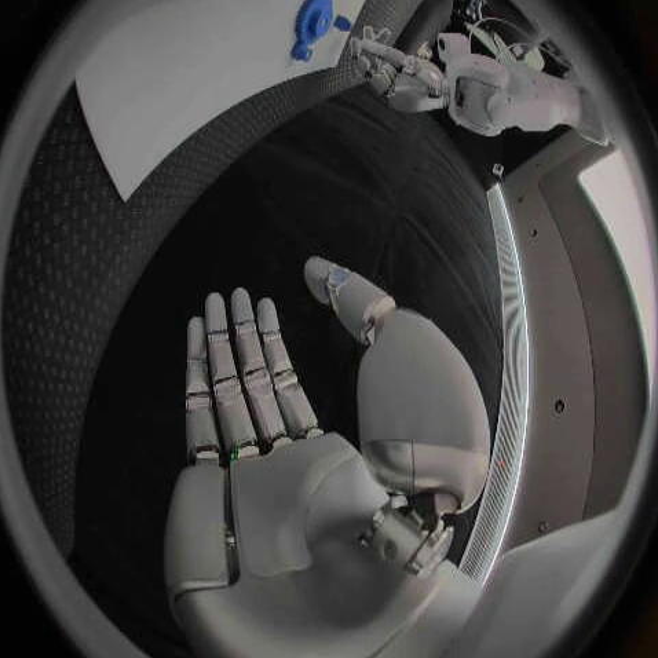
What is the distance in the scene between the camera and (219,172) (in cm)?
19.1

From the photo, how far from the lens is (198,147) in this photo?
0.130 meters

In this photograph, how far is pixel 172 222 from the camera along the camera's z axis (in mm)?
160

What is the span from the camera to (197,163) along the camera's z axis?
0.469 ft

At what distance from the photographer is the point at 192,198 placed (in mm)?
172

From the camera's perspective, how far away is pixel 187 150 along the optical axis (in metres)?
0.119

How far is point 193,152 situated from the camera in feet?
0.416
